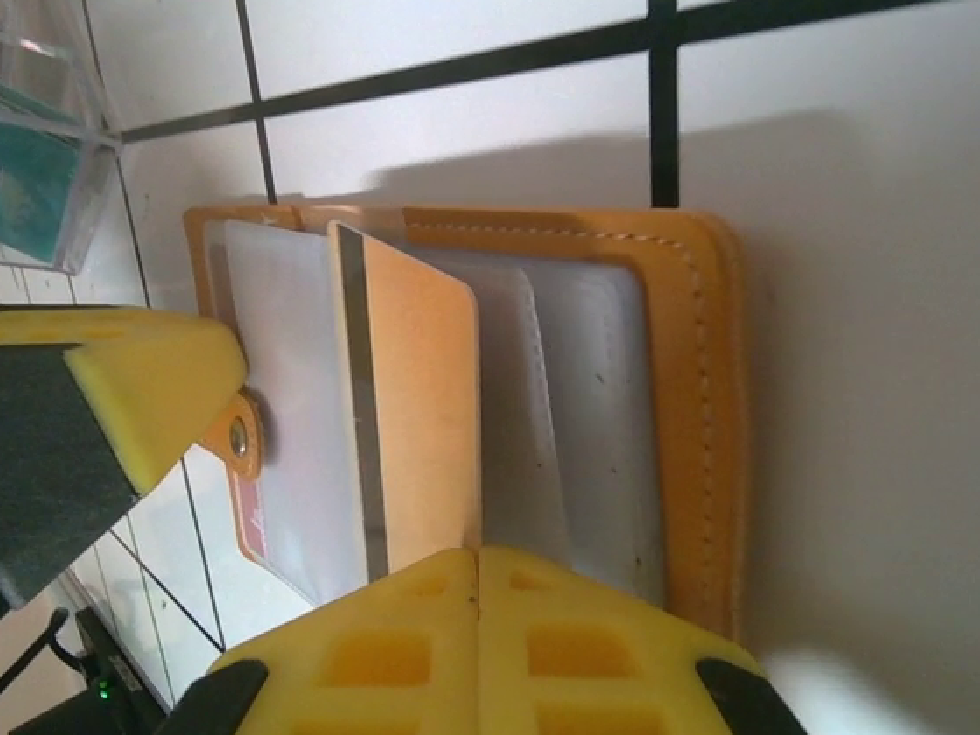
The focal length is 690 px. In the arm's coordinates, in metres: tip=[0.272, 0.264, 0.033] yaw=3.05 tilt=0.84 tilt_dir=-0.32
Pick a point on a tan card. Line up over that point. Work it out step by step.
Tan card: pixel (420, 413)
Going straight down, the gripper lands at: (556, 538)
Gap right in the picture ≈ -0.021 m
Gap up in the picture ≈ 0.016 m
Picture right, in the arm's axes = (cos(yaw), sin(yaw)) = (cos(3.05), sin(3.05)) = (-0.996, 0.091)
Picture up, in the arm's axes = (-sin(yaw), cos(yaw)) = (-0.091, -0.996)
Move = gap right × picture right + gap up × picture up = -0.021 × (-0.996, 0.091) + 0.016 × (-0.091, -0.996) = (0.019, -0.018) m
Target = tip + move = (0.272, 0.264) + (0.019, -0.018) = (0.291, 0.246) m
Distance to move = √(0.019² + (-0.018)²) = 0.026 m
Lined up before the move (within 0.02 m)? 0.026 ≥ 0.02, so no
